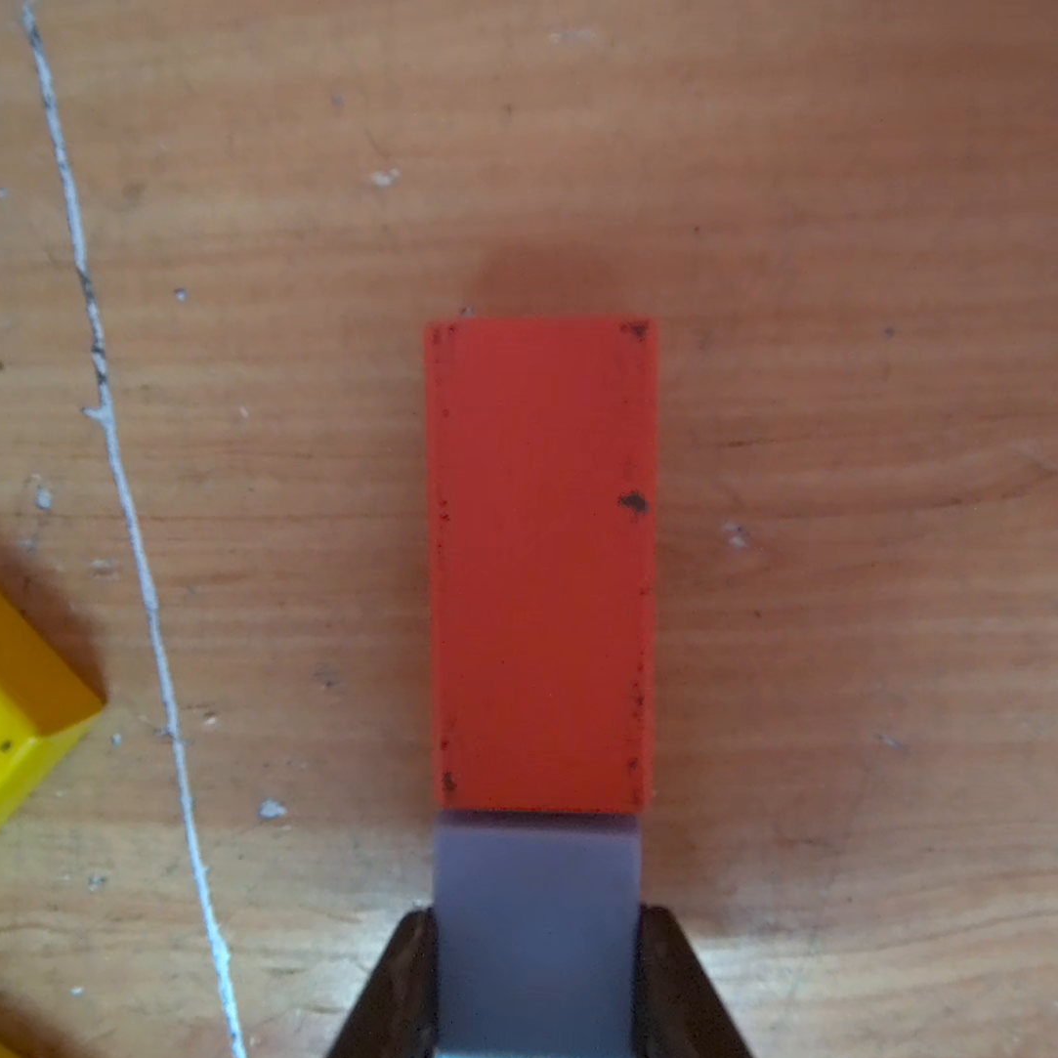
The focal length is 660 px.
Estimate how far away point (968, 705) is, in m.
0.099
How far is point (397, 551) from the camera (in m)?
0.102
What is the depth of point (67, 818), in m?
0.112
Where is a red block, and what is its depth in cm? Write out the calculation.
Position in the image: (542, 388)
Endpoints: (431, 566), (654, 566)
Span in the image = 654 - 431 = 223 px
Real span ≈ 2.9 cm
Distance from the camera = focal length × real span / span in the image = 660 × 2.9 / 223 = 8.6 cm
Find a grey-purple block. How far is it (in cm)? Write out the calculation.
Position in the image: (535, 876)
Endpoints: (437, 935), (635, 940)
Span in the image = √((635 - 437)² + (940 - 935)²) = 198 px
Real span ≈ 2.6 cm
Distance from the camera = focal length × real span / span in the image = 660 × 2.6 / 198 = 8.7 cm
